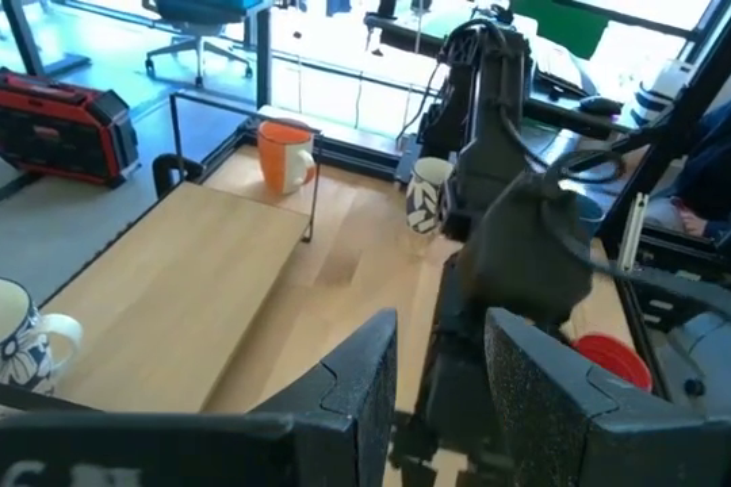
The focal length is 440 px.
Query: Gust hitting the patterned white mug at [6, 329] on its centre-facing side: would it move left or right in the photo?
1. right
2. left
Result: 2.
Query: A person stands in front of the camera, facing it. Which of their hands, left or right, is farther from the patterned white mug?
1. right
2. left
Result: 2.
